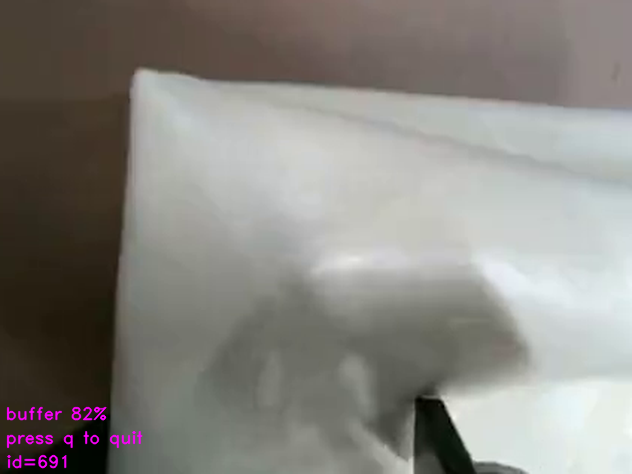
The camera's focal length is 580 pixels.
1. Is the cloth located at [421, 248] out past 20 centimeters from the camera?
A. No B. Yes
A. No
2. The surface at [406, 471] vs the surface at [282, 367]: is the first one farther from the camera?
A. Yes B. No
A. Yes
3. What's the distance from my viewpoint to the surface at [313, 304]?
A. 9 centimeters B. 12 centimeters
B. 12 centimeters
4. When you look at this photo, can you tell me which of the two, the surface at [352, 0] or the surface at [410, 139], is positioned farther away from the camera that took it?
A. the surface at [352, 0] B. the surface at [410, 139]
A. the surface at [352, 0]
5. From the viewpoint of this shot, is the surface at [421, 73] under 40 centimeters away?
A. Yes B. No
A. Yes
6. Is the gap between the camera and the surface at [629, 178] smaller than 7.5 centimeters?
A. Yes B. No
B. No
